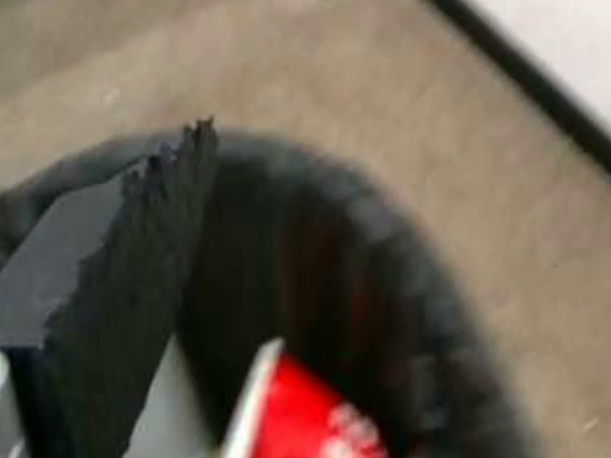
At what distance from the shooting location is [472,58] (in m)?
1.00

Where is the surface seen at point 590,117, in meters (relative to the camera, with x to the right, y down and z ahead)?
(0.415, -0.120, 0.877)

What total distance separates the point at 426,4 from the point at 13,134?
24.68 inches

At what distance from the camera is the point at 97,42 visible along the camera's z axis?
36.77 inches

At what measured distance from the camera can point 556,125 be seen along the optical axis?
3.079 ft

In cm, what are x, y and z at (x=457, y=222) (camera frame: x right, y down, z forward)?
(20.2, -0.6, 82.9)

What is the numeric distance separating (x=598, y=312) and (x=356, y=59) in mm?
452

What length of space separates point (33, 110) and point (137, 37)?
16.4 cm

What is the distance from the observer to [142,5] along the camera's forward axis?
3.227 ft

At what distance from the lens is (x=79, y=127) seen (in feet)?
2.79

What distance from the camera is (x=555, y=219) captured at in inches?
33.31

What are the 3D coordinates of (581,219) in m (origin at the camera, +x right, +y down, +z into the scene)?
(0.385, -0.008, 0.850)

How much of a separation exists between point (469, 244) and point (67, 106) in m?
0.53

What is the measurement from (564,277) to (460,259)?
5.53 inches

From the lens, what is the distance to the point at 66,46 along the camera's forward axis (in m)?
0.92

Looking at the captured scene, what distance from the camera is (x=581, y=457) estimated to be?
67.7 cm

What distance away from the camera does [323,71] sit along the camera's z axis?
95.6cm

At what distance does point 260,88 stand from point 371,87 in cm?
16.2
